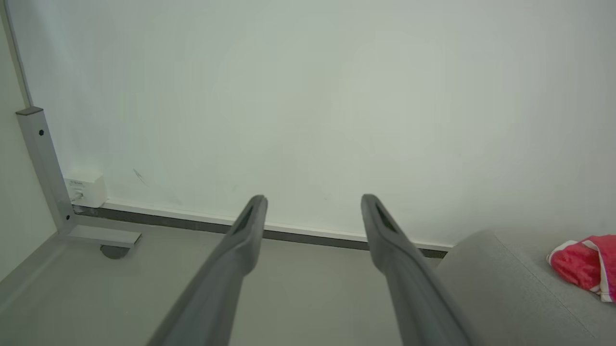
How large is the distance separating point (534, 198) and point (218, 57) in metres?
1.113

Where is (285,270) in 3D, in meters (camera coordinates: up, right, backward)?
(-0.271, -0.071, -0.726)

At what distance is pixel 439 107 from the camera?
626 mm

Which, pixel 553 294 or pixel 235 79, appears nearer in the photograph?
pixel 553 294

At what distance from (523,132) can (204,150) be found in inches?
36.75

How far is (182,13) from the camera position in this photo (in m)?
0.488

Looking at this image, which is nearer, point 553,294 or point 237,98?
point 553,294

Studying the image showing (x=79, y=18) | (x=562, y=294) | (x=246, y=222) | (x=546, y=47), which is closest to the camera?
(x=246, y=222)

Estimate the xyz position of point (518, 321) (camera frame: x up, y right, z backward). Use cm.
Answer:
(-26.2, 39.9, -42.0)

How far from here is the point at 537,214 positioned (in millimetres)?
848

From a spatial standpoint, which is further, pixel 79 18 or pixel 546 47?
pixel 546 47

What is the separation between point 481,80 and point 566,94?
0.285m

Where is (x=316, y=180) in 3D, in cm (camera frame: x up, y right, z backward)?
(1.0, 2.7, -71.5)

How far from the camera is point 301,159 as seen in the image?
678 millimetres

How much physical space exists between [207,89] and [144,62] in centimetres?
15.1

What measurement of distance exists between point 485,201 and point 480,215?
6.4 centimetres

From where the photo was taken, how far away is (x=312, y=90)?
1.921ft

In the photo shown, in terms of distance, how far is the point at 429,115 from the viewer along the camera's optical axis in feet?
2.084

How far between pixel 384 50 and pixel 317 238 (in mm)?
604

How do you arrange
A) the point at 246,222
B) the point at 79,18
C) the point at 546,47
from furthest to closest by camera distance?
the point at 546,47 > the point at 79,18 > the point at 246,222

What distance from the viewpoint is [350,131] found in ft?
2.115

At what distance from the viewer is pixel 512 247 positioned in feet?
1.640

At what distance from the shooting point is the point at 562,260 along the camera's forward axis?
0.416 m
